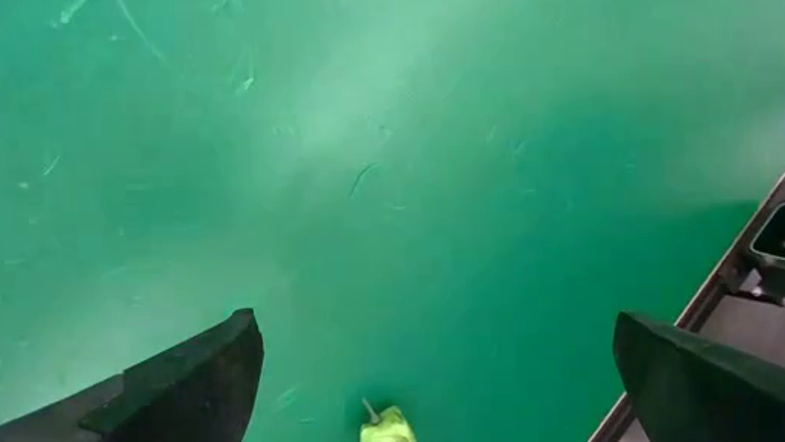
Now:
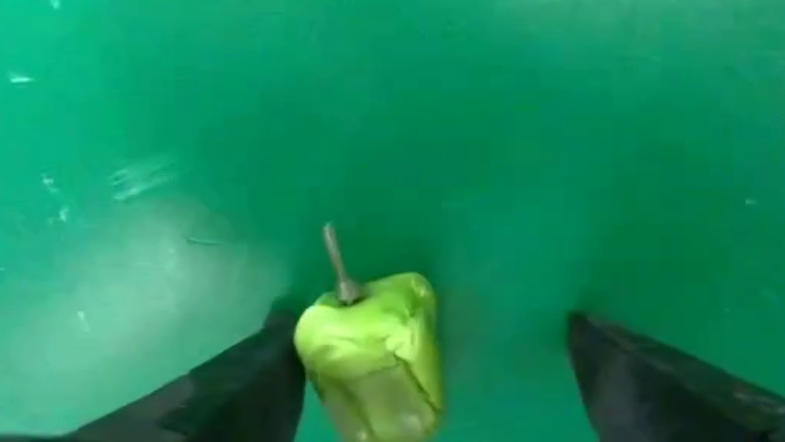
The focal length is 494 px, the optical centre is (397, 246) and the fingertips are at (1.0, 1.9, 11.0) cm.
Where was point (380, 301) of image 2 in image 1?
[388, 419]
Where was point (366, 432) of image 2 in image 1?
out of view
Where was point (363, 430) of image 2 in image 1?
out of view
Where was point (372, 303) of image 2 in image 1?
[385, 420]
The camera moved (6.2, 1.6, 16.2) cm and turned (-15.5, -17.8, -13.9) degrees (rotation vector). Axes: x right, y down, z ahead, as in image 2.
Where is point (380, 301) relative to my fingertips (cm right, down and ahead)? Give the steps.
Match in image 1: (388, 419)
Lens distortion: small
Corrected for the turn = (388, 419) rotated by (15.5, 17.8, 13.9) degrees = (516, 294)
Shift in x = 516 − 380 = 136 px
Pixels from centre = 516 − 397 = 119 px
Depth = (focal length × move right − pixels from centre × move ahead) / shift = (494 × 6.2 − 119 × 16.2) / 136 = (3062.8 − 1927.8) / 136 = 1135 / 136 = 8.3 cm
Right of the camera = (x − centre x) × depth / focal length = (380 − 397) × 8.3 / 494 = -0.3 cm
Down from the camera = (y − centre y) × depth / focal length = (301 − 246) × 8.3 / 494 = 0.9 cm
From the fingertips = (right, down, depth) − fingertips = (-0.3, 0.9, 8.3) − (1.0, 1.9, 11.0) = (-1.3, -1.0, -2.7) cm
Between the fingers? no
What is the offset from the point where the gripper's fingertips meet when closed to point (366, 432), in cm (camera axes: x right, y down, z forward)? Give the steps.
Match in image 1: out of view, so can't triangulate
Depth by eye ≈ 9.3 cm
Right of the camera = (x − centre x) × depth / focal length = (366 − 397) × 9.3 / 494 = -0.6 cm
Down from the camera = (y − centre y) × depth / focal length = (432 − 246) × 9.3 / 494 = 3.5 cm
From the fingertips = (right, down, depth) − fingertips = (-0.6, 3.5, 9.3) − (1.0, 1.9, 11.0) = (-1.6, 1.6, -1.7) cm
Between the fingers? yes
